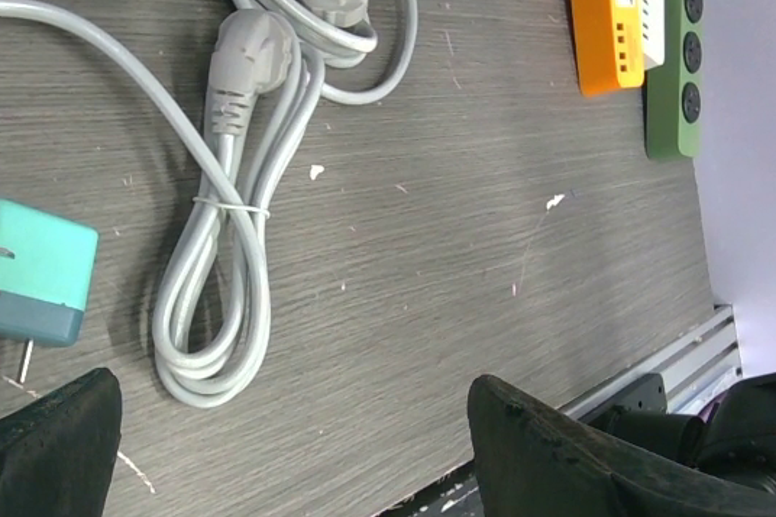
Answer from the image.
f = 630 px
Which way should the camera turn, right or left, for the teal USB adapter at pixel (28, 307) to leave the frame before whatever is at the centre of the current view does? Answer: right
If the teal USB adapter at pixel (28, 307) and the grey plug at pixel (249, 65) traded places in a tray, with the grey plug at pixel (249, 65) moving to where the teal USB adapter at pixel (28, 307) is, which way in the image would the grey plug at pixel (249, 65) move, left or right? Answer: left
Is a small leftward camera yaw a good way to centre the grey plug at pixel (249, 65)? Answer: yes
